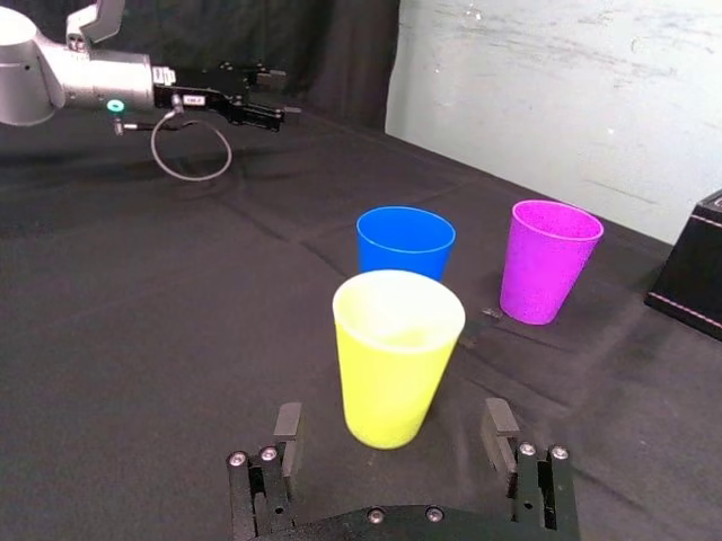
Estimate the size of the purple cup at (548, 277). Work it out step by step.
True size ~ 9.5 cm
Endpoints: (542, 323), (560, 203)
Size in the image = sqrt((560 - 542)**2 + (323 - 203)**2) = 121 px
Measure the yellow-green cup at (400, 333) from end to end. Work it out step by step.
True size ~ 9.2 cm
Endpoints: (394, 271), (412, 439)
Size in the image = sqrt((412 - 394)**2 + (439 - 271)**2) = 169 px
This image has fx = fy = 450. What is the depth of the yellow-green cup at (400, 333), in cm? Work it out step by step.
Depth = focal length * true size / size in the image = 450 * 9.2 / 169 = 24.5 cm
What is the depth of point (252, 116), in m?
0.477
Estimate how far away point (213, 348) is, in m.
0.296
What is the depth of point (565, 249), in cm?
29.7
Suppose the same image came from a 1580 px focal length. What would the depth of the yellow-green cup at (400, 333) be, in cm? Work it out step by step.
Depth = focal length * true size / size in the image = 1580 * 9.2 / 169 = 86.0 cm
